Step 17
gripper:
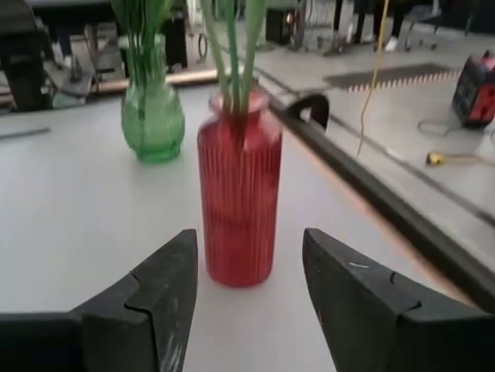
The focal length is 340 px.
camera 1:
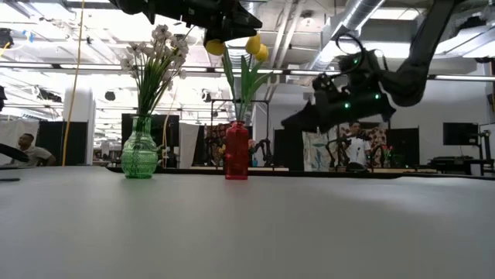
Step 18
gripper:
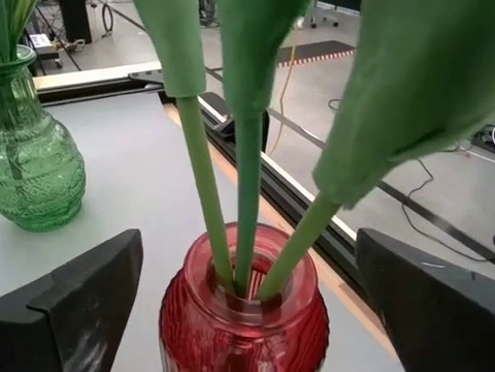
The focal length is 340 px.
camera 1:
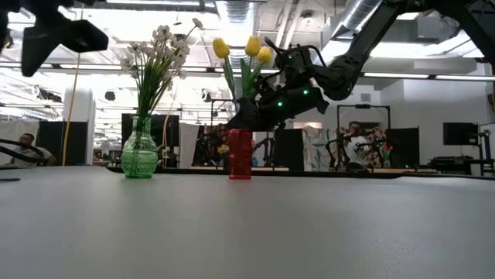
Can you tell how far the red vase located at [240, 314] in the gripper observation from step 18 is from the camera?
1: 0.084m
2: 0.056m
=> 1
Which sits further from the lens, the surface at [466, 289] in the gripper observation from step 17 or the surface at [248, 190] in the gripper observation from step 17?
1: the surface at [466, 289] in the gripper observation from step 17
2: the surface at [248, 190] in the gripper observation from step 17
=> 1
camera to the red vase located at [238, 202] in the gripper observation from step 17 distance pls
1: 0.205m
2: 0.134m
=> 1
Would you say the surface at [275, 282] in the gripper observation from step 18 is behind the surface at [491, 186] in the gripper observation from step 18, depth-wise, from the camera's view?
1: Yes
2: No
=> 2
